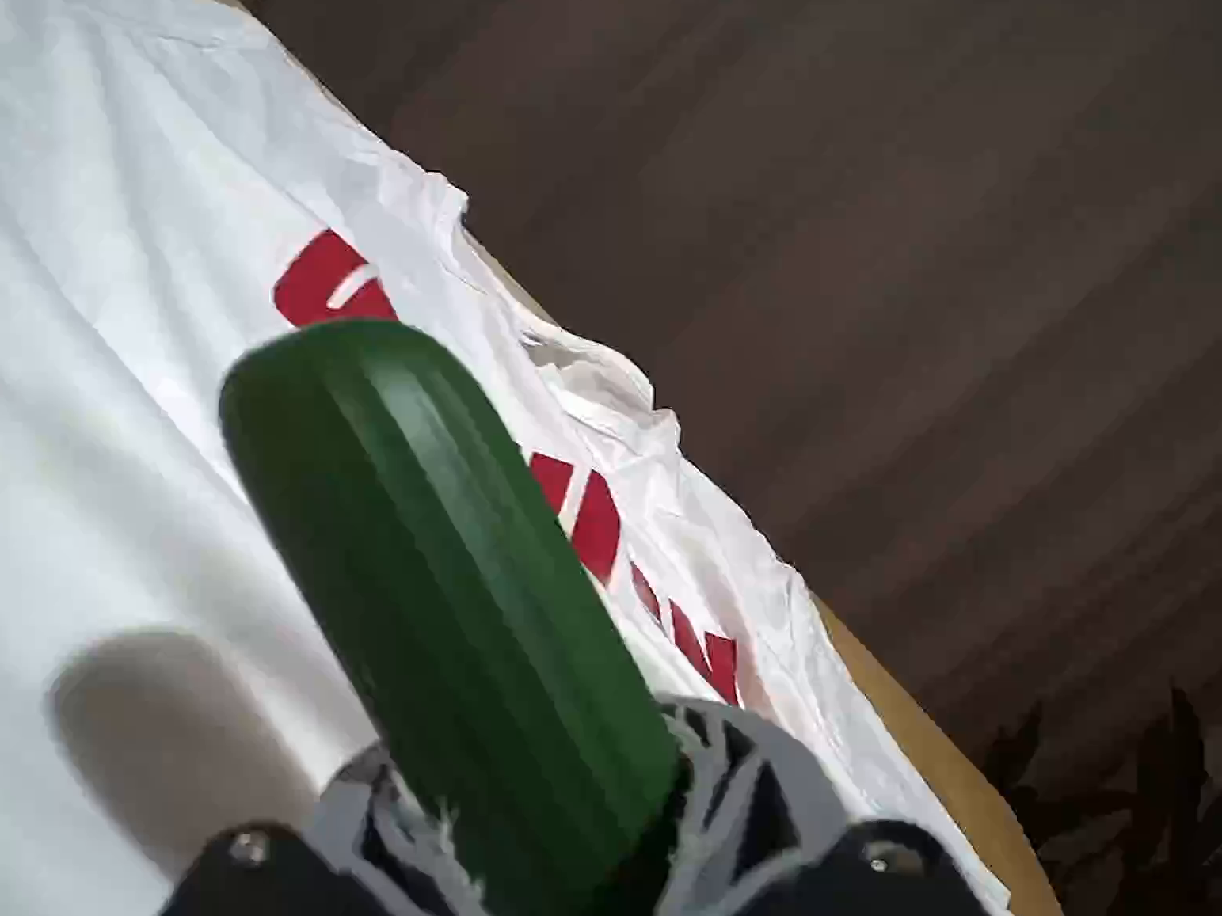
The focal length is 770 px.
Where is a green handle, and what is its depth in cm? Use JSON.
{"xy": [397, 499], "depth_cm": 8.1}
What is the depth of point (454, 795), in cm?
8.7
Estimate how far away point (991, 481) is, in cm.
112.4
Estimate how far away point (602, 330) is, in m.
1.094
